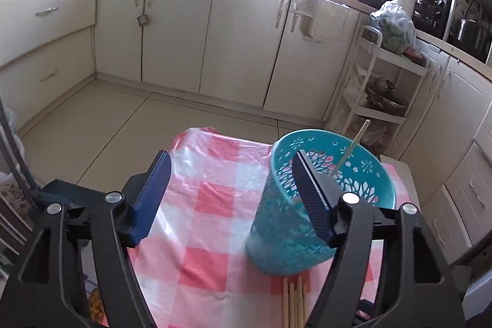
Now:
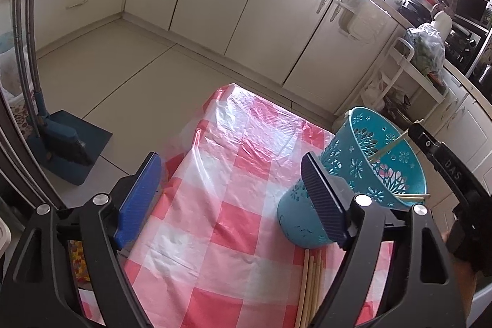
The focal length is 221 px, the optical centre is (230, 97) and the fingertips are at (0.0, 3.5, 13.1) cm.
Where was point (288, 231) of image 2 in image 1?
[258, 265]
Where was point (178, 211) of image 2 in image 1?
[145, 260]
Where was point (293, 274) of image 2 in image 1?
[272, 305]
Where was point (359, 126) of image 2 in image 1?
[305, 148]
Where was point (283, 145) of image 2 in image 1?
[246, 179]
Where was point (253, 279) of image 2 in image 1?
[228, 313]
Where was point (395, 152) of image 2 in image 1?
[356, 163]
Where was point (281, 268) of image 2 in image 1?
[257, 300]
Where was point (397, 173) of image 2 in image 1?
[364, 184]
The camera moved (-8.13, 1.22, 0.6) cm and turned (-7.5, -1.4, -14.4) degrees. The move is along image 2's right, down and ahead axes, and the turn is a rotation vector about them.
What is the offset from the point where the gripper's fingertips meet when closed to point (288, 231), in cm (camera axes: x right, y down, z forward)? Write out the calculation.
Match in image 1: (258, 265)
Lens distortion: too large to triangulate
Estimated depth: about 23.0 cm
Right of the camera: about 7.3 cm
Down from the camera: about 16.8 cm
From the fingertips = (right, down, depth) - fingertips = (7.3, 16.8, 23.0) - (0.0, 3.5, 13.1) = (7.3, 13.3, 9.9) cm
Between the fingers? no
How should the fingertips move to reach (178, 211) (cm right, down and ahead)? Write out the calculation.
Match in image 1: (145, 260)
Lens distortion: too large to triangulate
Estimated depth: about 21.2 cm
Right of the camera: about -5.6 cm
Down from the camera: about 12.5 cm
From the fingertips = (right, down, depth) - fingertips = (-5.6, 12.5, 21.2) - (0.0, 3.5, 13.1) = (-5.6, 9.0, 8.1) cm
Between the fingers? no
